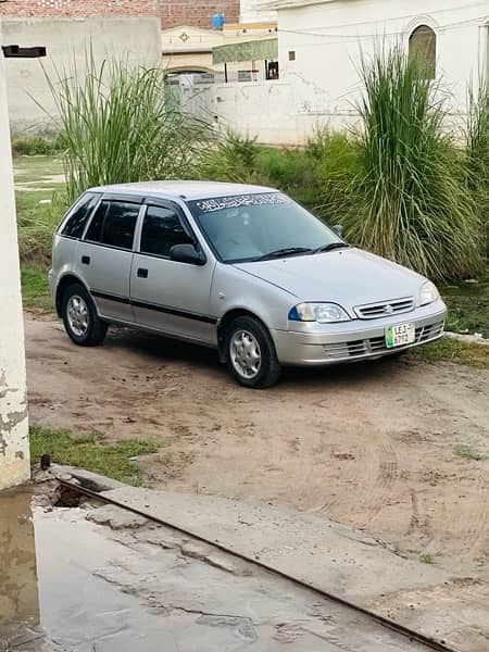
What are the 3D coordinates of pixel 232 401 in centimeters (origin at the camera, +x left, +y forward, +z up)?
(11, 930, -64)

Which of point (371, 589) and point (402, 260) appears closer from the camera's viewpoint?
point (371, 589)

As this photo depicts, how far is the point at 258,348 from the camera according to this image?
9.56 m

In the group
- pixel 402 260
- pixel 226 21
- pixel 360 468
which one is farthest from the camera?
pixel 226 21

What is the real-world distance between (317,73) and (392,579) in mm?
27492

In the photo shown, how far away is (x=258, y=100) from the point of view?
114 ft

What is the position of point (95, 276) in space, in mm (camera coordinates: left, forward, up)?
(1520, 11234, 503)

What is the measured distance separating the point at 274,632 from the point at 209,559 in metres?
0.92

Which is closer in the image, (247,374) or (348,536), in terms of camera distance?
(348,536)

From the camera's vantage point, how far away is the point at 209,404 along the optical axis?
30.3 ft

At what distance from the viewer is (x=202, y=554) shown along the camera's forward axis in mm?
5734

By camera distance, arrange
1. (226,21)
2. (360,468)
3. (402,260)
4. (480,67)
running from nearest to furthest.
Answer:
(360,468)
(402,260)
(480,67)
(226,21)

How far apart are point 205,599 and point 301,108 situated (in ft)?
93.5

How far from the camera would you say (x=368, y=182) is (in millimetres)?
15125

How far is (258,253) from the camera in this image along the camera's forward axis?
10.1 meters

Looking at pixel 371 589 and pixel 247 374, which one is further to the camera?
pixel 247 374

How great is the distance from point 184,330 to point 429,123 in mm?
6304

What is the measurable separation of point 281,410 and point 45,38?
118 ft

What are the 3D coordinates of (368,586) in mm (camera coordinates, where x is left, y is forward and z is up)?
(-604, 5359, -1263)

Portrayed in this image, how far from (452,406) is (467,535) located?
2809 millimetres

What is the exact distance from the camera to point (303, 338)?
30.3 ft

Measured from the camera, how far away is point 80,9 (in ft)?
143

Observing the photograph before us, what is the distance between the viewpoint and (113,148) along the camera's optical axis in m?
14.7
